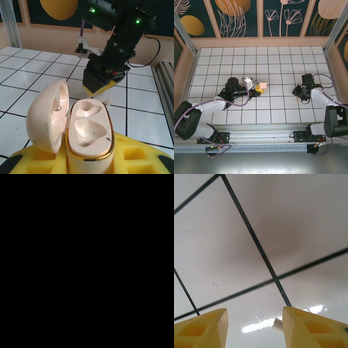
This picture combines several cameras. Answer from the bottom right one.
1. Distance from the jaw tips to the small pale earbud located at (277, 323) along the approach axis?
2.4 centimeters
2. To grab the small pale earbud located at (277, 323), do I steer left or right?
Right
